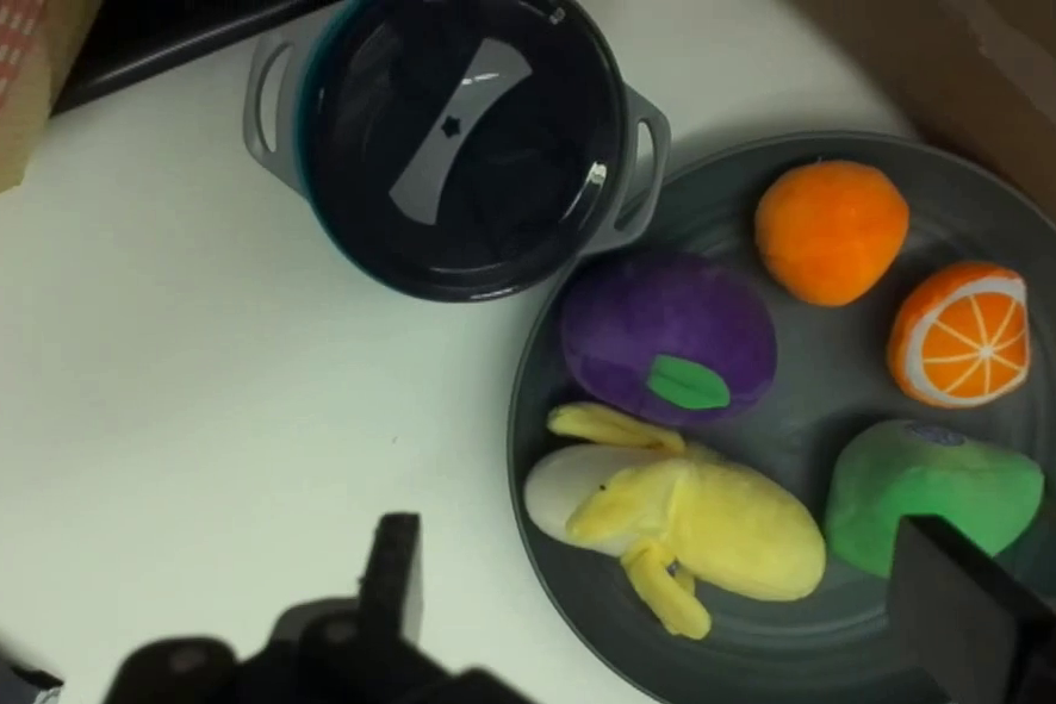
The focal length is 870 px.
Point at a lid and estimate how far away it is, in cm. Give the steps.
Position in the image: (461, 108)
Endpoints: (302, 150), (623, 150)
Apparent span = 623 - 302 = 321 px
True span ≈ 11.1 cm
Distance = focal length × true span / apparent span = 870 × 11.1 / 321 = 30.1 cm
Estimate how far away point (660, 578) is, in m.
0.35
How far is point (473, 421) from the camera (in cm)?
39.6
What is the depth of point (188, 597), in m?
0.42
